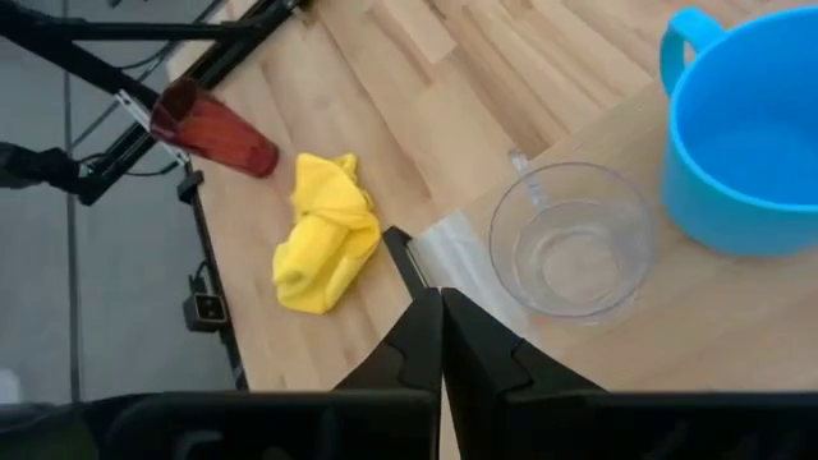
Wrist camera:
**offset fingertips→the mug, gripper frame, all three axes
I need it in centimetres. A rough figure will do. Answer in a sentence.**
Travel 18 cm right, 2 cm up and 13 cm forward.

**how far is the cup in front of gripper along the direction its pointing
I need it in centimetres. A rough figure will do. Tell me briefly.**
Something like 15 cm.

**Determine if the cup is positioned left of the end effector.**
no

